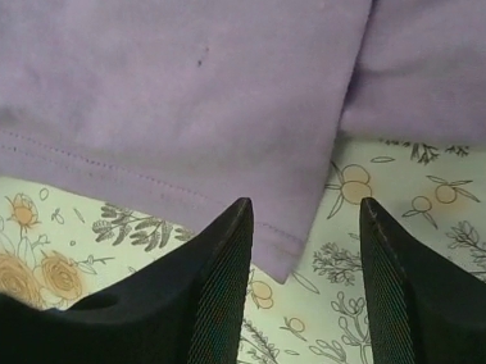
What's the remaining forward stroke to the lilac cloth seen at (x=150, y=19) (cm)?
5.2 centimeters

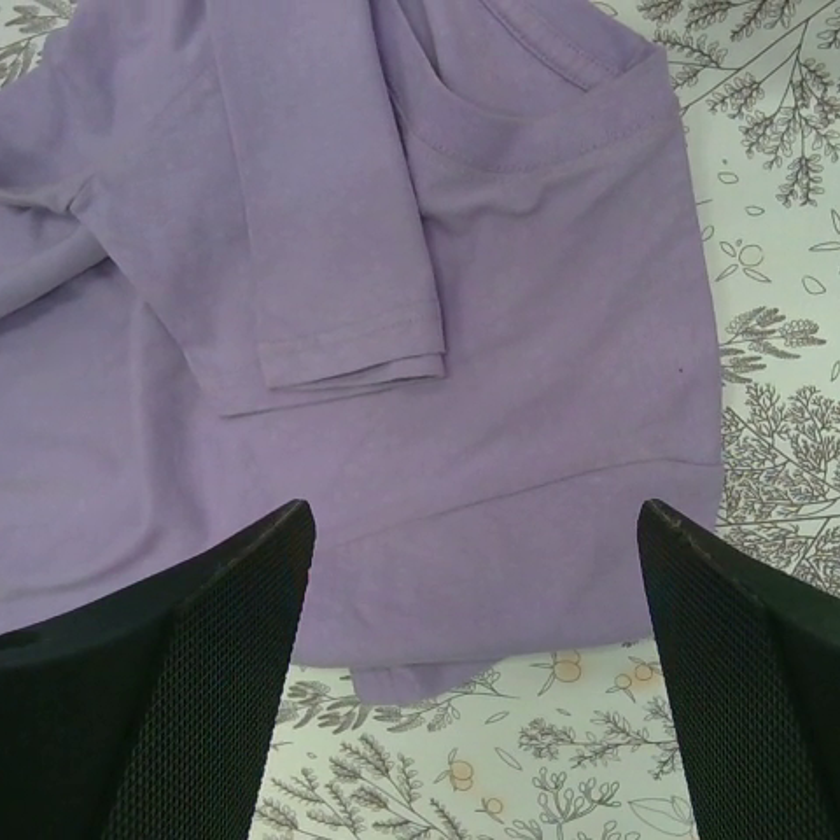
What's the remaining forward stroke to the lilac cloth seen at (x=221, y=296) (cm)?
14.7 centimeters

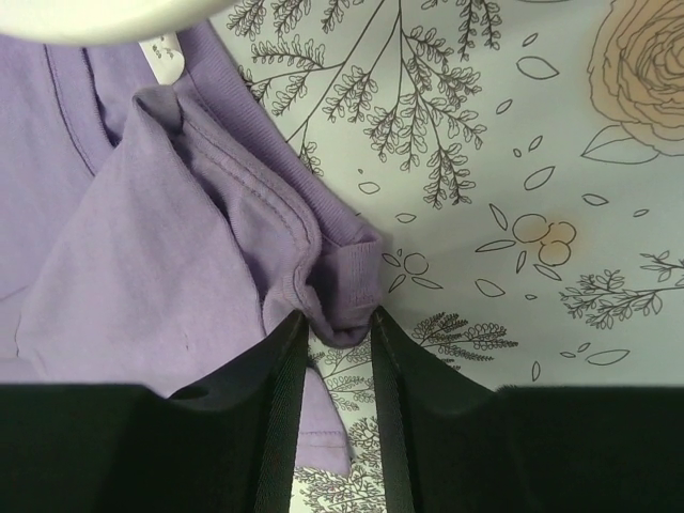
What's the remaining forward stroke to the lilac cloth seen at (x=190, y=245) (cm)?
3.0 centimeters

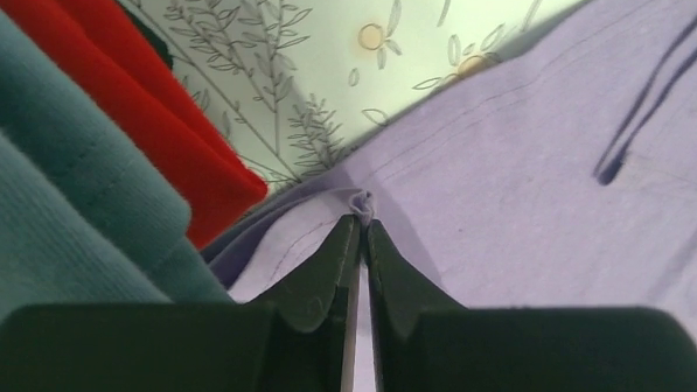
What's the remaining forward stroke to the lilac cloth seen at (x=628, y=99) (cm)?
6.6 centimeters

